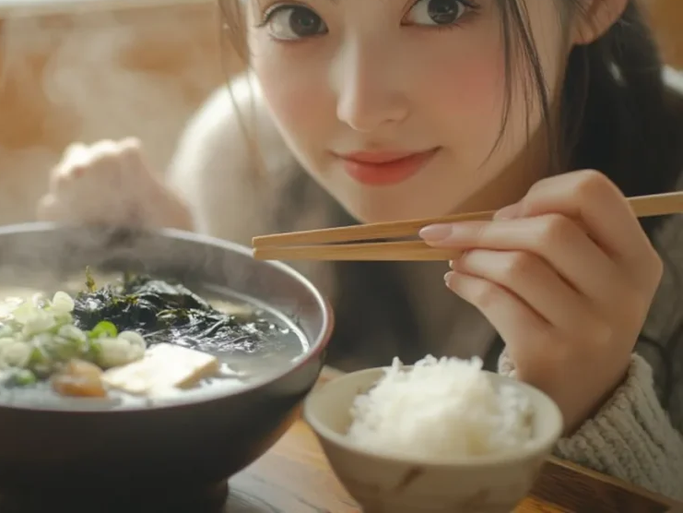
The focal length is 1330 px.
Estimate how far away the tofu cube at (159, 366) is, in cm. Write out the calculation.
Endpoints: (107, 386), (211, 355)
Actual size ≈ 3.8 cm
Size in pixels = √((211 − 107)² + (386 − 355)²) = 109 px
Depth = focal length × actual size / size in pixels = 1330 × 3.8 / 109 = 46.4 cm
